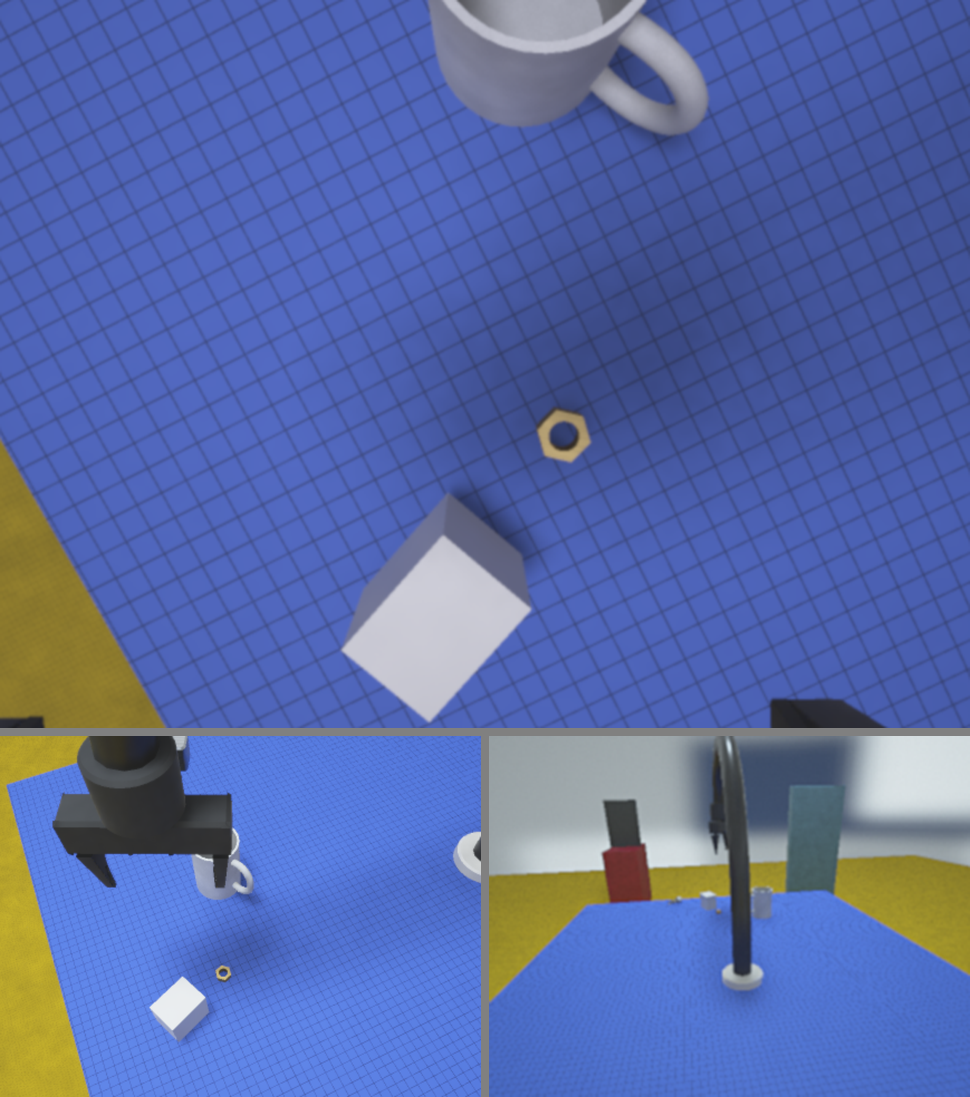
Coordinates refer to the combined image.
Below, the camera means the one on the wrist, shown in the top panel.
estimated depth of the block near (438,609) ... 0.269 metres
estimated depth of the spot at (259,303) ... 0.312 metres
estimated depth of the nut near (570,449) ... 0.313 metres
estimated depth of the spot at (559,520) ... 0.324 metres
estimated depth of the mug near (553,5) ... 0.299 metres
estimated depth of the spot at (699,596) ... 0.328 metres
